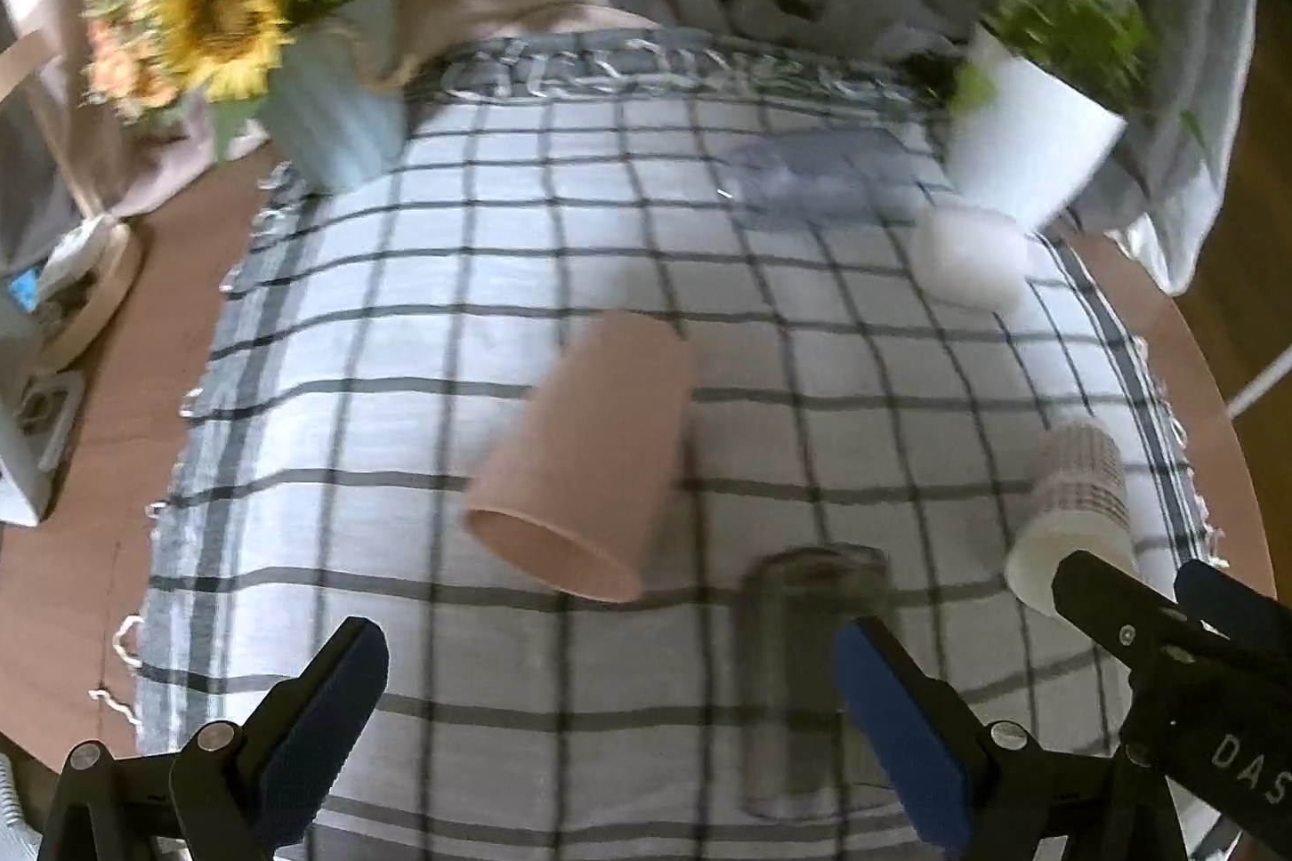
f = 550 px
> which direction does the white plant pot at <1029, 148> have to move sideways to be centered in the pic?
left
> Is the sunflower pot at <333, 113> at a larger or smaller distance from the camera than the pink cup? Say farther or closer.
farther
> Is the pink cup thinner than 4.6 cm in width? (yes/no)
no
> Say whether the pink cup appears up or down from the sunflower pot at <333, 113> in the image.
down
> To get to the white plant pot at <1029, 148> in this view, which way must the pink cup slide, left or right?
right
> In this wrist-camera image, is the pink cup closer to the camera than the white plant pot at <1029, 148> or farther from it?
closer
